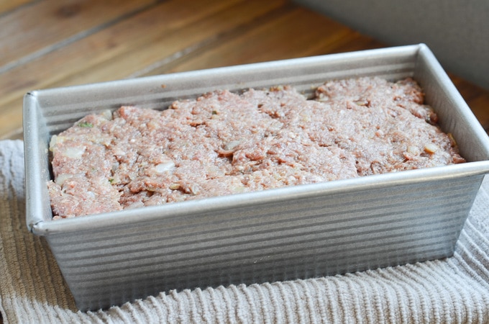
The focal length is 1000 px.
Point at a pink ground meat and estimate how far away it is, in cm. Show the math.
Position in the image: (244, 144)
Edge pixels: (54, 170), (436, 121)
Span in the image = sqrt((436 - 54)**2 + (170 - 121)**2) = 385 px
Real span ~ 20.5 cm
Distance = focal length * real span / span in the image = 1000 * 20.5 / 385 = 53.2 cm
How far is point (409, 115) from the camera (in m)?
0.547
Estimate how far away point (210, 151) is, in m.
0.533
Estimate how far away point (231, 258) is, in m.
0.506
